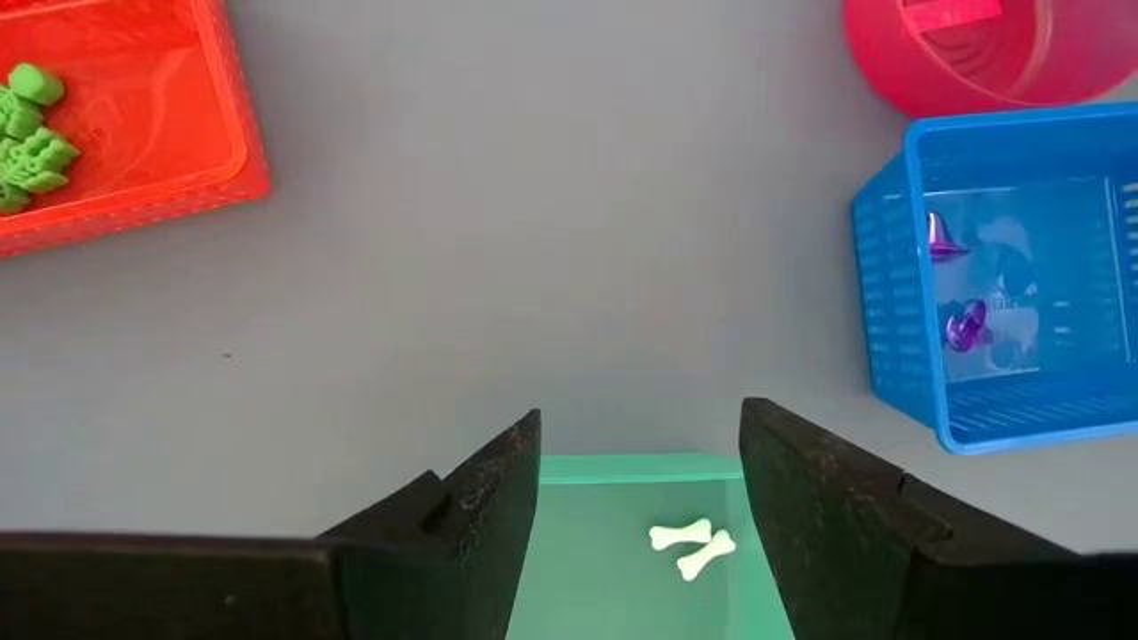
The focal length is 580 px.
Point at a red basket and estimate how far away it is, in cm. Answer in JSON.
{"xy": [178, 107], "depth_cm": 21.9}
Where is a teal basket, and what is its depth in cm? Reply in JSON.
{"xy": [623, 479], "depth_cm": 21.0}
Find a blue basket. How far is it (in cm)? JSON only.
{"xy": [1069, 356], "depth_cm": 25.3}
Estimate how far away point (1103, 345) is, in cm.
25.5
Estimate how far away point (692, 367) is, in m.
0.24
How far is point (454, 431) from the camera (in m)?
0.23
